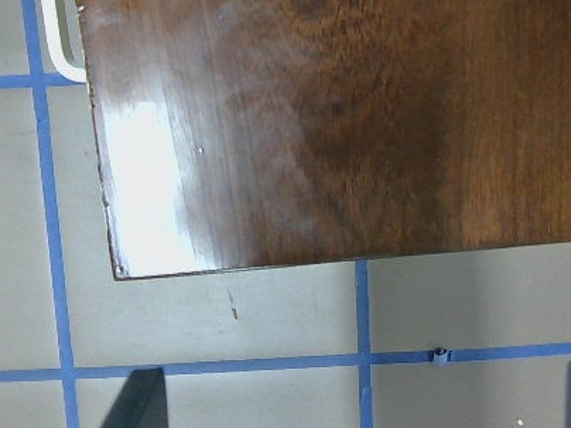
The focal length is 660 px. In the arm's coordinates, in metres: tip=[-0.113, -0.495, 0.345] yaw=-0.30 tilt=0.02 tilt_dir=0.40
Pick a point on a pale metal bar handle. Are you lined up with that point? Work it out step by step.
Pale metal bar handle: at (57, 34)
Going straight down, the gripper lands at: (335, 242)
Gap right in the picture ~ -0.136 m
Gap up in the picture ~ 0.099 m
Picture right, in the arm's axes = (cos(yaw), sin(yaw)) = (cos(-0.30), sin(-0.30)) = (0.955, -0.296)
Picture up, in the arm's axes = (-sin(yaw), cos(yaw)) = (0.296, 0.955)
Move = gap right * picture right + gap up * picture up = -0.136 * (0.955, -0.296) + 0.099 * (0.296, 0.955) = (-0.101, 0.135) m
New position = tip + move = (-0.113, -0.495) + (-0.101, 0.135) = (-0.214, -0.360) m
Length of the move = sqrt((-0.101)**2 + 0.135**2) = 0.169 m
Lined up (within 0.02 m)? 0.169 >= 0.02, so no
